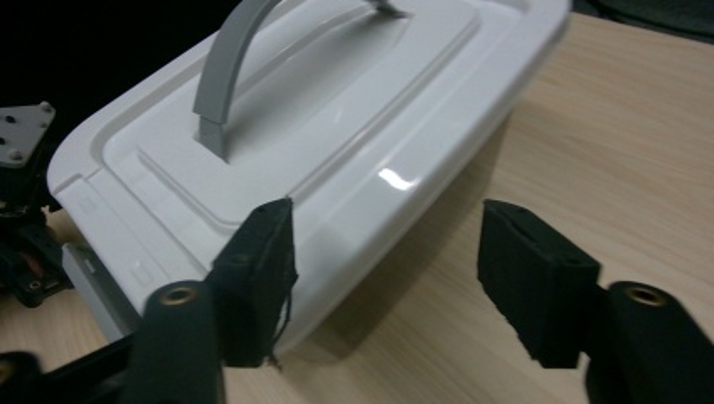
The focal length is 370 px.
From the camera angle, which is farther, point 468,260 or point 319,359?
point 468,260

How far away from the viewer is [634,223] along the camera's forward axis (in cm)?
24.3

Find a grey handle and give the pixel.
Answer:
[228, 76]

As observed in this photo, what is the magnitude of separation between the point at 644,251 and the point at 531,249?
21.4 centimetres

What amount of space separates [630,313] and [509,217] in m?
0.031

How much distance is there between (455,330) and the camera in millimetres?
224

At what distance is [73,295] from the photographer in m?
0.286

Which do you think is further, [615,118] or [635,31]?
[635,31]

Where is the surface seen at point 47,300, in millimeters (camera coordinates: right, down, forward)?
(-245, 79, 288)

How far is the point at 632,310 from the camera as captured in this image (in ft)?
0.207

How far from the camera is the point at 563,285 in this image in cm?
6.9

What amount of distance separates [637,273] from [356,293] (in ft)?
0.578

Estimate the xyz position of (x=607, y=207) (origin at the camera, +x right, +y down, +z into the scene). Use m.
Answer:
(0.174, 0.004, 0.252)

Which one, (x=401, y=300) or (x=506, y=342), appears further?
(x=401, y=300)

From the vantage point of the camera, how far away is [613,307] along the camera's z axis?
64mm

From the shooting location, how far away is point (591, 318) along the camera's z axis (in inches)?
2.81

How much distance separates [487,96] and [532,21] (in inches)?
2.63

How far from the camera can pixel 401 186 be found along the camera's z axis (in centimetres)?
16.0
